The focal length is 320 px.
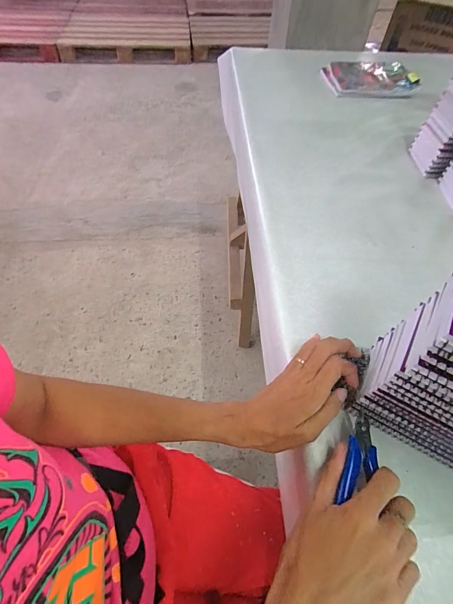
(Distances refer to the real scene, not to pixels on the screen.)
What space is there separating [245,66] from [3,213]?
141.5 cm

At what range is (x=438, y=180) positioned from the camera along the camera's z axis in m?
0.580

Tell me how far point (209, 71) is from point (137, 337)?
2074 mm

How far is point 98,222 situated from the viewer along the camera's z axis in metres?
1.622

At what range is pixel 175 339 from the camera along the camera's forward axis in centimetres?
127.8

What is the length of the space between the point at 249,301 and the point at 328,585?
0.941 m

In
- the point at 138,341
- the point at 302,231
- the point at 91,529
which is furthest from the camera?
the point at 138,341

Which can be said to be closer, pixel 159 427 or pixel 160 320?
pixel 159 427

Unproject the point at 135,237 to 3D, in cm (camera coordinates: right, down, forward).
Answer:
(-45.2, -32.3, 157.8)

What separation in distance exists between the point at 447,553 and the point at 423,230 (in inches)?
16.84

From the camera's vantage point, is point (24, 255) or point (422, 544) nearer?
point (422, 544)

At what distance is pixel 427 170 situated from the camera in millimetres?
578

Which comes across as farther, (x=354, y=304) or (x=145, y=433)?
(x=354, y=304)

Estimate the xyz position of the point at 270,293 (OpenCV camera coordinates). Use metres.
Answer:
(0.062, -0.012, 0.450)

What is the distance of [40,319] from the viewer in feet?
4.140

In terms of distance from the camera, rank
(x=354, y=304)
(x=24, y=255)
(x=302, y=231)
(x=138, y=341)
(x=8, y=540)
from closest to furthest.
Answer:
1. (x=8, y=540)
2. (x=354, y=304)
3. (x=302, y=231)
4. (x=138, y=341)
5. (x=24, y=255)

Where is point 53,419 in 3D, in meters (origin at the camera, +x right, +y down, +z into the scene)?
(-0.175, 0.118, 0.320)

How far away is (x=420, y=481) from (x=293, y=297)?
0.246 meters

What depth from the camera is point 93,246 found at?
151.7 cm

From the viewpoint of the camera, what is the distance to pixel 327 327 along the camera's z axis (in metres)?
0.413

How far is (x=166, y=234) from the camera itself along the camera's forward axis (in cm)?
160.0

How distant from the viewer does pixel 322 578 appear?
23.7 centimetres

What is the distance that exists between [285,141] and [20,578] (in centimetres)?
70.0
